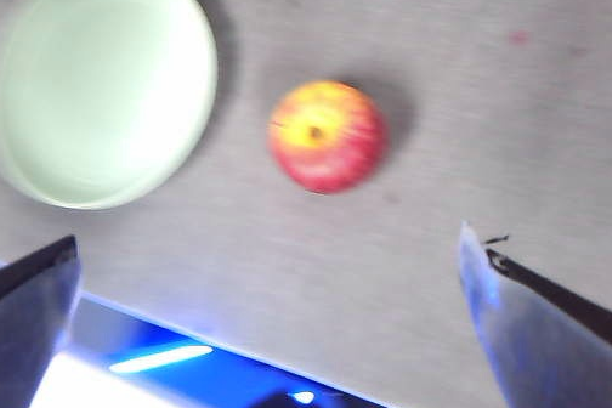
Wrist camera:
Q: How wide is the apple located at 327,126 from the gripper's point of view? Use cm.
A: It's about 6.9 cm across.
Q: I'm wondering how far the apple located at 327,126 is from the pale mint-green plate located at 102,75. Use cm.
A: It comes to 22.1 cm.
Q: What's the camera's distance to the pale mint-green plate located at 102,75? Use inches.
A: The pale mint-green plate located at 102,75 sits about 17.9 in away.
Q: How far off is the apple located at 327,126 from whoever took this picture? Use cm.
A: Around 32.8 cm.
